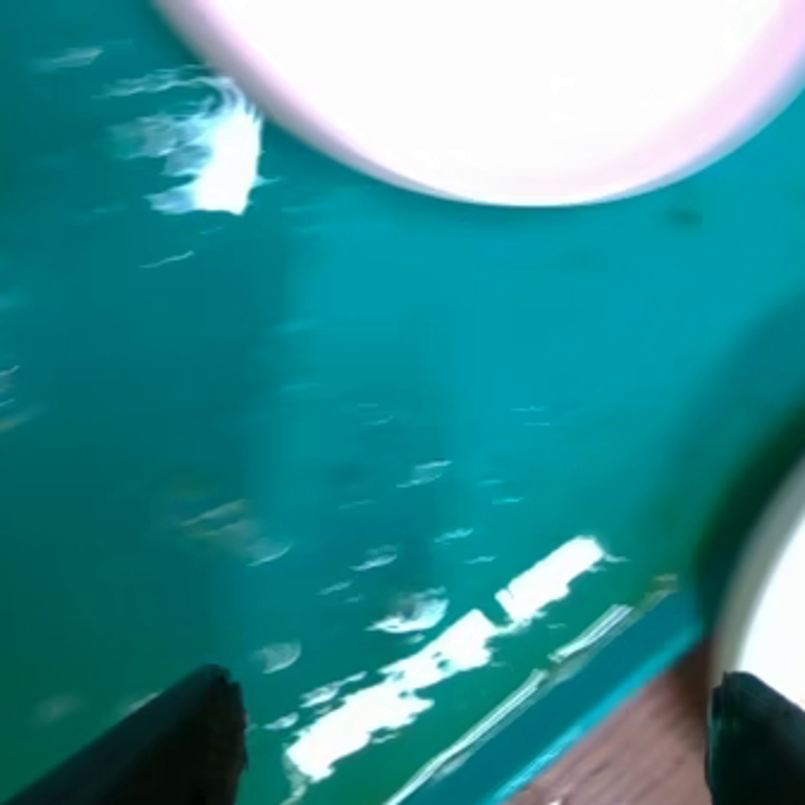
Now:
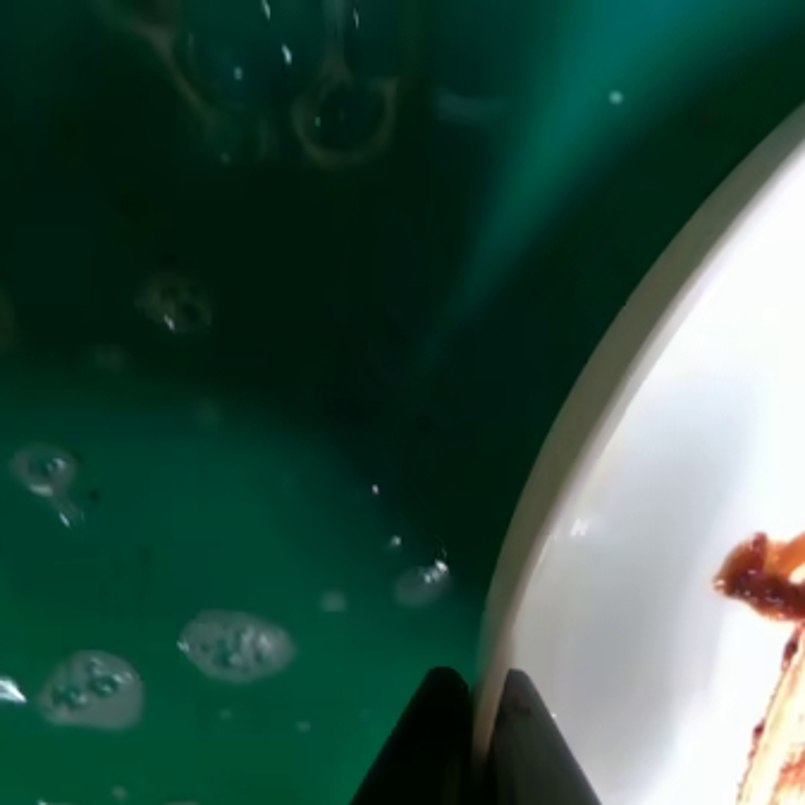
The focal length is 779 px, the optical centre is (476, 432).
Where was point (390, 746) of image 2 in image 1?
on the gripper
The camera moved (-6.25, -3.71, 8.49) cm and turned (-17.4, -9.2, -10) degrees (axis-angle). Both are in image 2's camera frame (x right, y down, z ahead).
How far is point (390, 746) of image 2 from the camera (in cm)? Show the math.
In image 1: it moves with the camera, so can't triangulate
Estimated depth ≈ 7.3 cm
